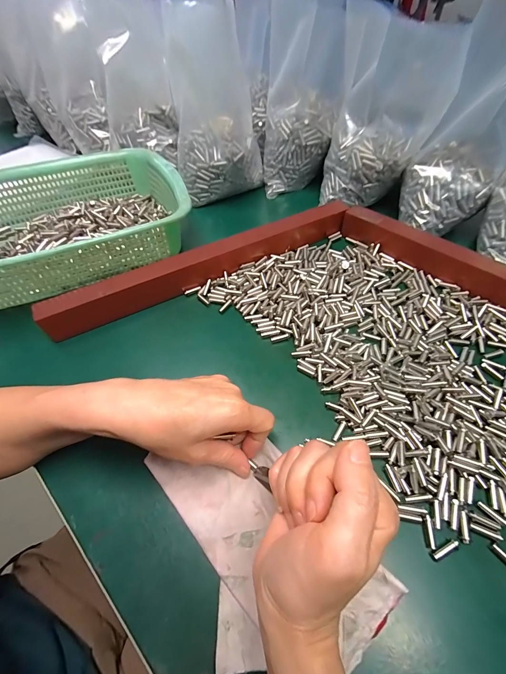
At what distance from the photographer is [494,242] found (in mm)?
335

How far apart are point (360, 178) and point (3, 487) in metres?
0.876

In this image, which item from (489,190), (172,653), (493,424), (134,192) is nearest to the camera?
(172,653)

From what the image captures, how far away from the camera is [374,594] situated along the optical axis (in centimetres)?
18.2

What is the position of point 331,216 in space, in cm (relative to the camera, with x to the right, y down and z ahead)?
(10.8, -16.5, 40.0)

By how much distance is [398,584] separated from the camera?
0.588 feet

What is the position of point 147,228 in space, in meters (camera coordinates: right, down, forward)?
(-0.116, -0.121, 0.335)

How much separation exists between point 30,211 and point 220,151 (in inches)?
11.52

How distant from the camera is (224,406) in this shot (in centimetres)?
20.2

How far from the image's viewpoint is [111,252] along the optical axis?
13.55 inches

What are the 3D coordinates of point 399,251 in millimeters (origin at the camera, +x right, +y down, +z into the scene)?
(192, -111, 375)

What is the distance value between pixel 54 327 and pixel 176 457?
0.214m

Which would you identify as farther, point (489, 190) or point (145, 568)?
point (489, 190)

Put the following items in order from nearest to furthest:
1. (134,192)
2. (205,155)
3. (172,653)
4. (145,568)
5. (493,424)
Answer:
(172,653), (145,568), (493,424), (205,155), (134,192)

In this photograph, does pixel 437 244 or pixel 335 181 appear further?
pixel 335 181

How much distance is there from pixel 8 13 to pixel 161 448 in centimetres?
75.6

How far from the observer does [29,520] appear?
61.0 cm

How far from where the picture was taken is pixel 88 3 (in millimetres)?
441

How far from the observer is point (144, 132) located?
0.461m

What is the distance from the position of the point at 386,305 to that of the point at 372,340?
0.054 metres

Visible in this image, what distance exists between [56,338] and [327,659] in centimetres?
34.9

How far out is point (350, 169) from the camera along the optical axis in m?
0.409

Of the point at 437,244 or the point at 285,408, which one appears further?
the point at 437,244
